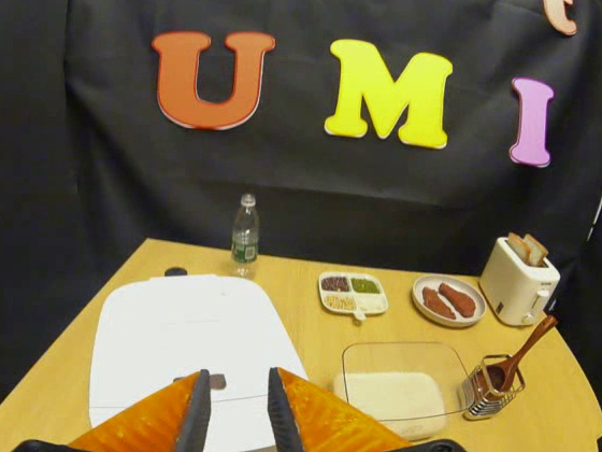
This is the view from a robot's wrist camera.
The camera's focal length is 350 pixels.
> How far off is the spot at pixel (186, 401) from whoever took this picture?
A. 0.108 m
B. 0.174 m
A
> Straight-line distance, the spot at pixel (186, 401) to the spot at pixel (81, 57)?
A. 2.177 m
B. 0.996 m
B
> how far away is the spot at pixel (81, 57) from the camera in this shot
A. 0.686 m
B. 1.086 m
A
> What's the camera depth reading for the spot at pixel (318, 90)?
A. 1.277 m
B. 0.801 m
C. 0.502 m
B
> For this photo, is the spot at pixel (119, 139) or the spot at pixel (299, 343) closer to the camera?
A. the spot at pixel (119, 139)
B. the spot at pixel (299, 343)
B
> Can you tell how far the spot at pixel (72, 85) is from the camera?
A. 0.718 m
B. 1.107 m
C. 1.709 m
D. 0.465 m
A
